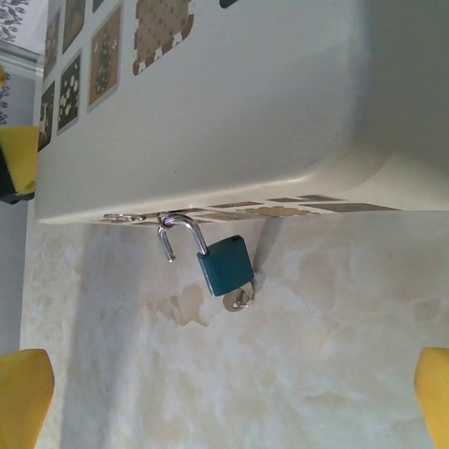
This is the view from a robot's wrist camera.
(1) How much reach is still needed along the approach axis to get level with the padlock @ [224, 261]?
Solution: 0.089 meters from the fingertips.
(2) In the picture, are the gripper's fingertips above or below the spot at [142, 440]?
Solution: The gripper's fingertips appear above the spot at [142, 440] in the picture.
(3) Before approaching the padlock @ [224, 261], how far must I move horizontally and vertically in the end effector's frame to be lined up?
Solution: Shift 0.004 meters to the left and 0.022 meters down.
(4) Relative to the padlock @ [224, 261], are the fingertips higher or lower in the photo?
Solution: The fingertips are lower in the photo.
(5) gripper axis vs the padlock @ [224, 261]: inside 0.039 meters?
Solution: Yes
